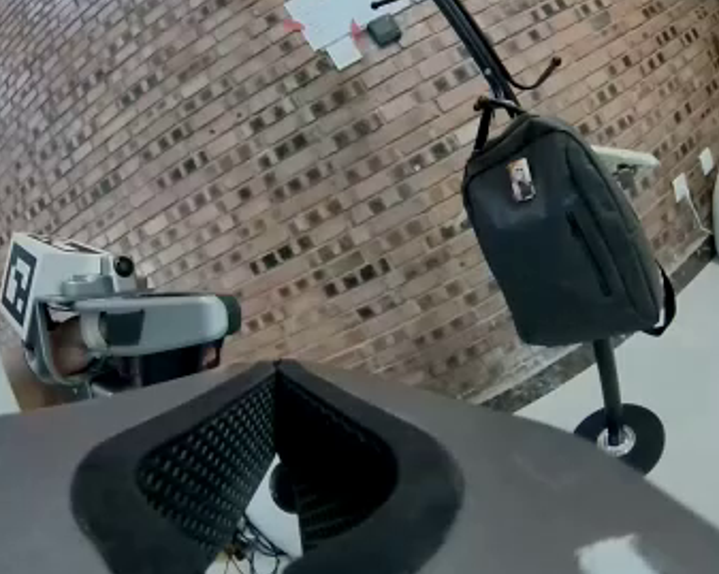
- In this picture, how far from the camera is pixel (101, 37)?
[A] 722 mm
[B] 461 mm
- A
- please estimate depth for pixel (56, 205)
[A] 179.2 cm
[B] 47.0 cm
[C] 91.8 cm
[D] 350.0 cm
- C
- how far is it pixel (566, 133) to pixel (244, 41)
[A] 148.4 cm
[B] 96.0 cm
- B
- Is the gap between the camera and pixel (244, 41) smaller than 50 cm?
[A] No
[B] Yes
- A
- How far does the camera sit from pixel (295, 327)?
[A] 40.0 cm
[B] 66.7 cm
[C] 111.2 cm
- C
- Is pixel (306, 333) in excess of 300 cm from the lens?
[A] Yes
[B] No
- B
